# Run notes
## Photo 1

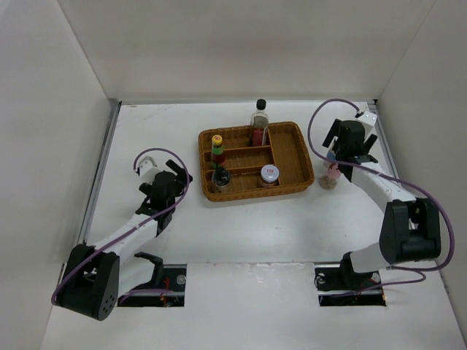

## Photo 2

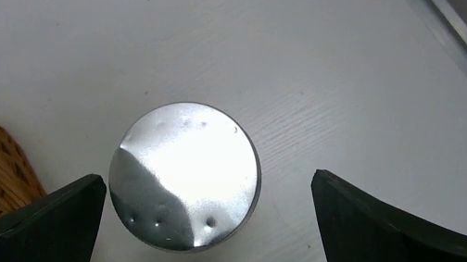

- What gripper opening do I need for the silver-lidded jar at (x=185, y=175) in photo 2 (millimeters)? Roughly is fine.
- 57mm
